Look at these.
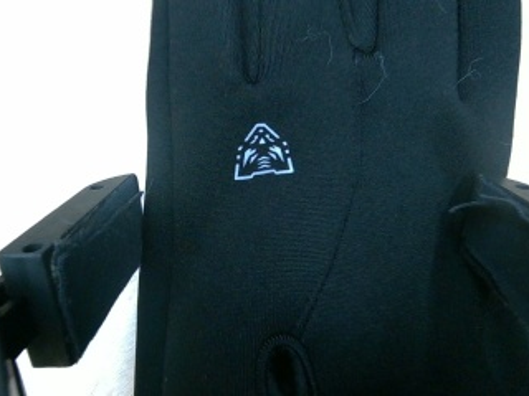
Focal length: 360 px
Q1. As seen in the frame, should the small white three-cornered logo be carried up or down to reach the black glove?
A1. down

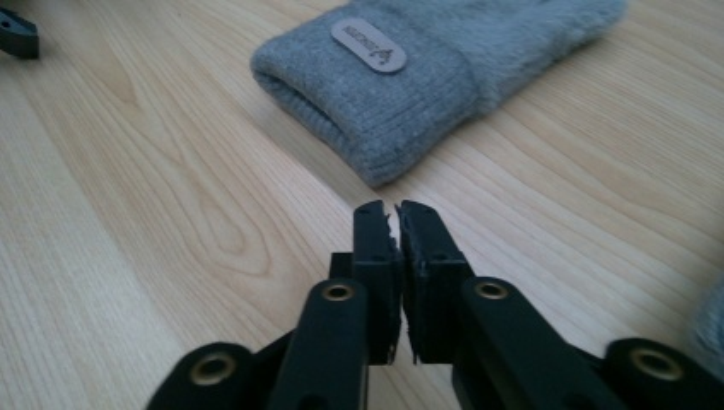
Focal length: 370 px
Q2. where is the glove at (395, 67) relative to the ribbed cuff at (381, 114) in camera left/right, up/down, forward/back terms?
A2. right by 0.6 cm / up by 2.1 cm / forward by 0.6 cm

